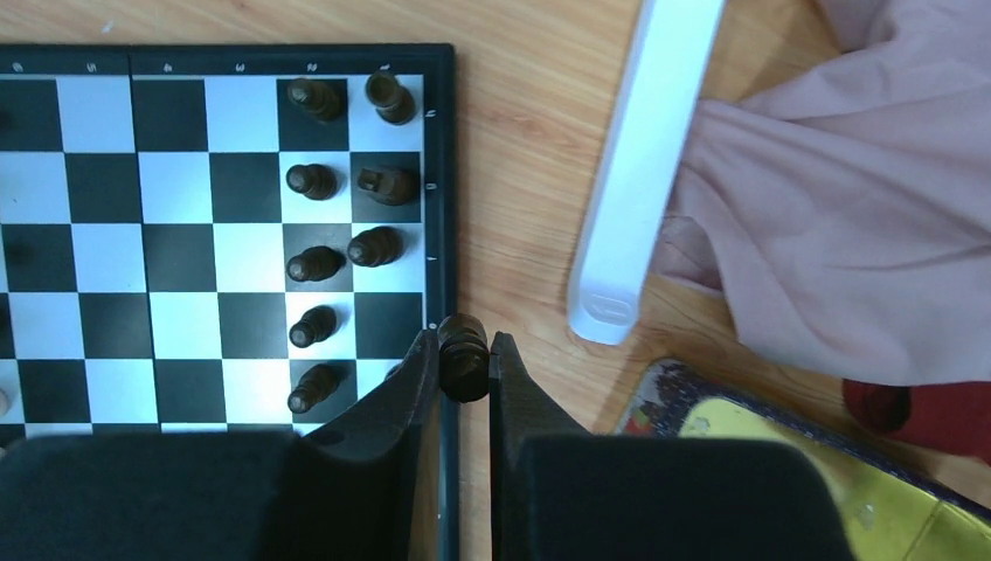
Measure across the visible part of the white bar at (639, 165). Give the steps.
Real size ≈ 3.2 cm
Edges: (603, 155), (674, 175)
Size in the image = √((674 − 603)² + (175 − 155)²) = 74 px
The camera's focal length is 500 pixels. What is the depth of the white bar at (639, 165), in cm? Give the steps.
Distance from the camera = focal length × real size / size in the image = 500 × 3.2 / 74 = 21.6 cm
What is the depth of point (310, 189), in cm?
20.2
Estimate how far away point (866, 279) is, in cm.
20.3
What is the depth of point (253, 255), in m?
0.23
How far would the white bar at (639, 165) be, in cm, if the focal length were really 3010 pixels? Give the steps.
Distance from the camera = focal length × real size / size in the image = 3010 × 3.2 / 74 = 130.2 cm
